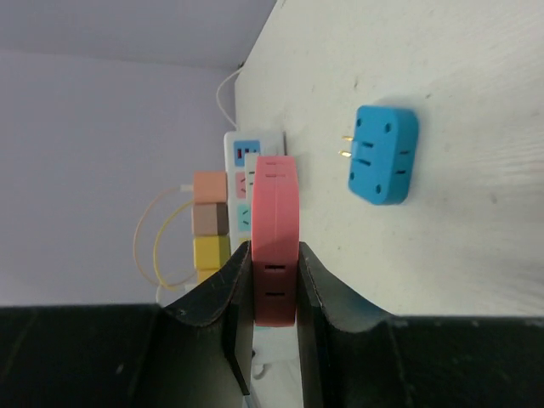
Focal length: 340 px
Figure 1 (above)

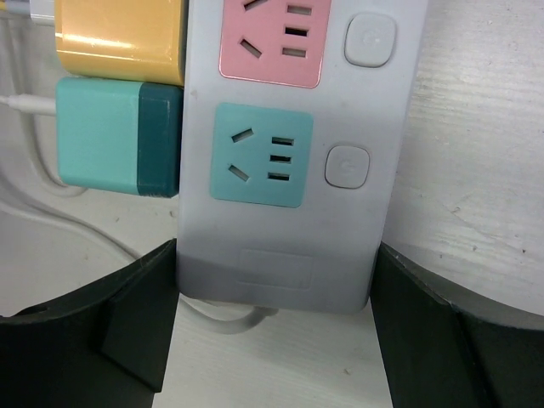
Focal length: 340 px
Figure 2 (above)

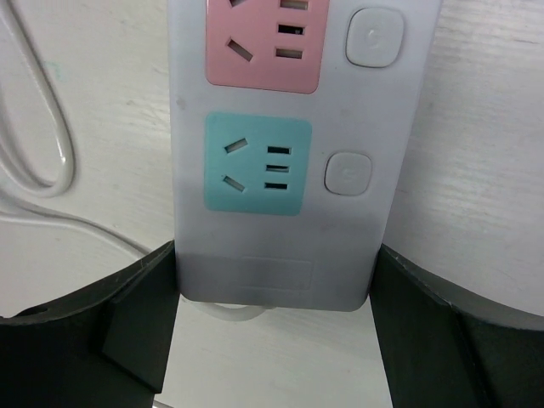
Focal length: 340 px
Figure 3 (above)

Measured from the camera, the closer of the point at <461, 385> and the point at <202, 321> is the point at <461, 385>.
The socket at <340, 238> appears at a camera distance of 120 millimetres.
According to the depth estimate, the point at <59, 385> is 66 millimetres from the camera.
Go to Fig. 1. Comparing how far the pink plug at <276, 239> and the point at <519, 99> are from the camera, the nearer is the pink plug at <276, 239>.
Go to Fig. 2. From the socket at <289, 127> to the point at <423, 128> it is 64 millimetres.
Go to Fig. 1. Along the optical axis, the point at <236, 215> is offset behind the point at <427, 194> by 201 millimetres.
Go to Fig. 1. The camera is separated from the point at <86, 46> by 676 millimetres.
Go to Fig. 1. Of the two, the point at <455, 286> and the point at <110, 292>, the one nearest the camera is the point at <455, 286>.
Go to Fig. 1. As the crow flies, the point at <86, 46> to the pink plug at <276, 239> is 765 millimetres.
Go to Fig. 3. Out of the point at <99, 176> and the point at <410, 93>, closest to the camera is the point at <410, 93>.
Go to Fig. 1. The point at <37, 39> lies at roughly 642 millimetres from the camera.
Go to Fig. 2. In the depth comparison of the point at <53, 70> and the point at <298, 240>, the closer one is the point at <298, 240>.
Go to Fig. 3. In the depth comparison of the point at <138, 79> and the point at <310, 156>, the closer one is the point at <310, 156>.
